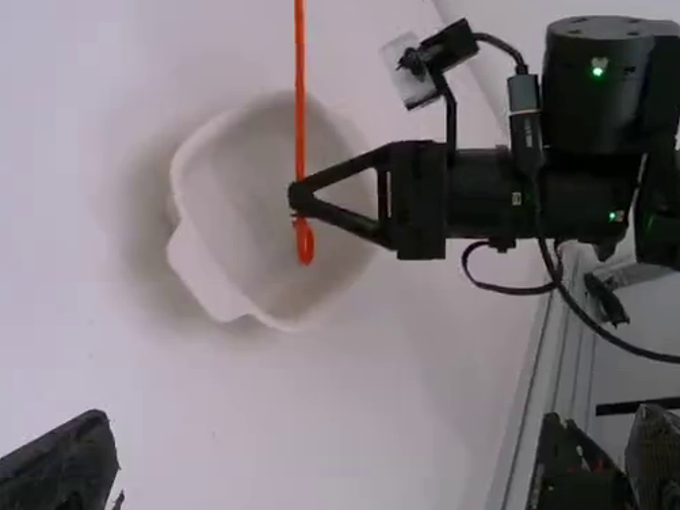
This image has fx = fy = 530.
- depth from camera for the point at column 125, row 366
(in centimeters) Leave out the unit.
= 29.1
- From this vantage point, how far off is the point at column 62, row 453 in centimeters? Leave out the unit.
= 8.1
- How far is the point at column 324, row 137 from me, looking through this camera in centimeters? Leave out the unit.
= 44.2
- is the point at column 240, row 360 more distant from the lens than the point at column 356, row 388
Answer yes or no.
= no
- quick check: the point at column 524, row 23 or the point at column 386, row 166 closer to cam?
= point at column 386, row 166
